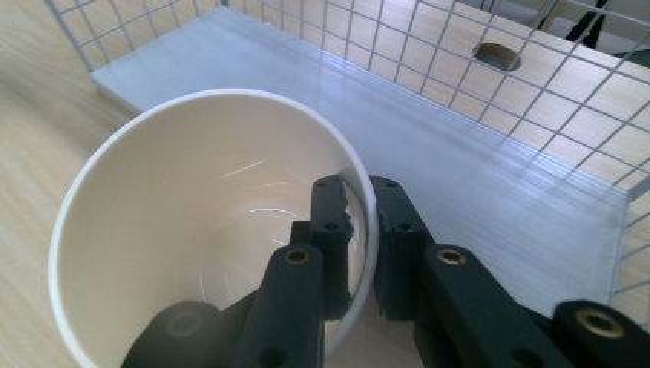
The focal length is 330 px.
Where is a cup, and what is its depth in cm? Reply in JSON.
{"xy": [187, 197], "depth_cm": 16.3}
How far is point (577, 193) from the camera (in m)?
0.226
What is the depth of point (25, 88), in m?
0.286
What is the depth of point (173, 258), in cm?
16.3
